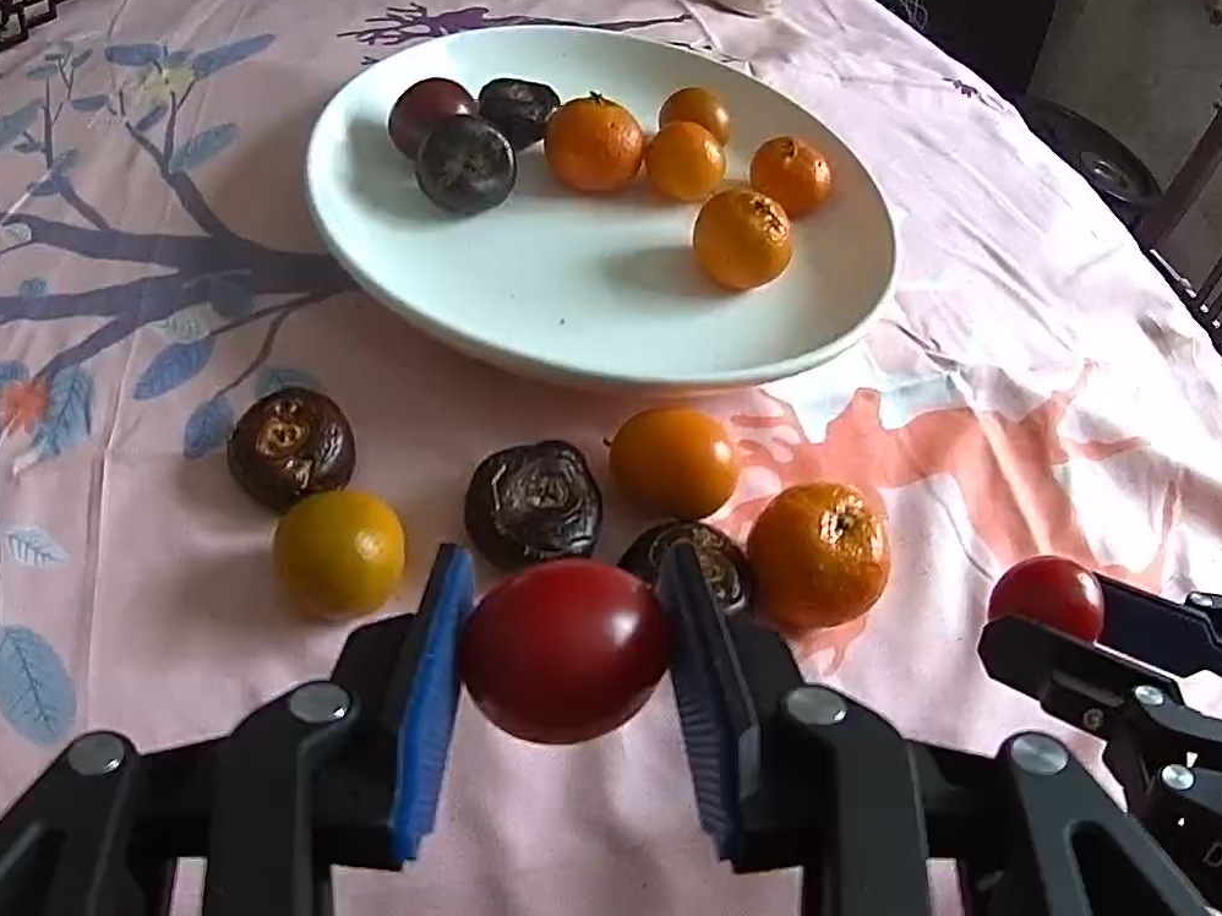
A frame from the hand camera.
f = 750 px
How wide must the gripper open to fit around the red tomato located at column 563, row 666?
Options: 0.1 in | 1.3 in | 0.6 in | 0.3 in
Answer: 1.3 in
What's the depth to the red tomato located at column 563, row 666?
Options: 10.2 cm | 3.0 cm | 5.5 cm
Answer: 10.2 cm
